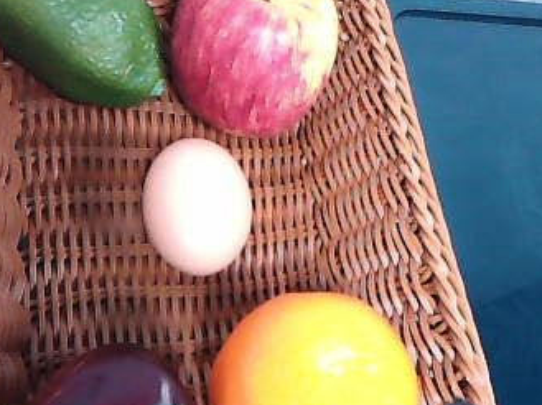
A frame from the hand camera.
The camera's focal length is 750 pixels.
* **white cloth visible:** no
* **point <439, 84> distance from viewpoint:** 16 in
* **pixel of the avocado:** <70, 15>
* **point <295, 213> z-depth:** 14 in
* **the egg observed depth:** 12 in
